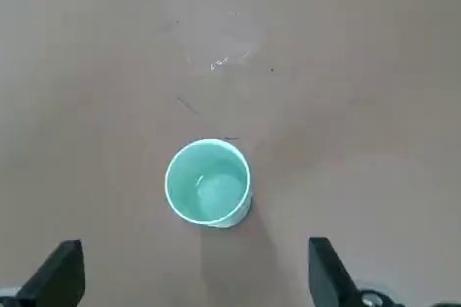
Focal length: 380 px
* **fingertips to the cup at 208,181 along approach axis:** 25.4 centimeters
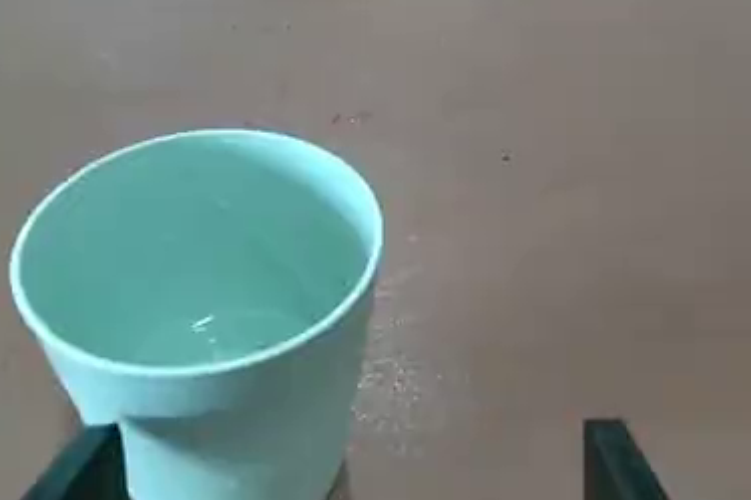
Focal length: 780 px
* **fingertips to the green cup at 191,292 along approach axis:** 6.4 centimeters
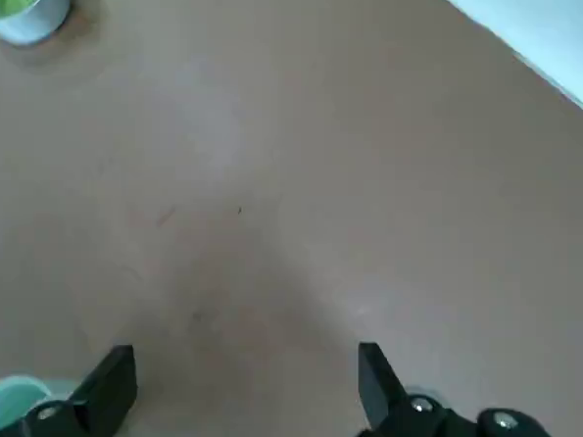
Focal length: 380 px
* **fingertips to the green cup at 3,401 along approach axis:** 10.1 centimeters
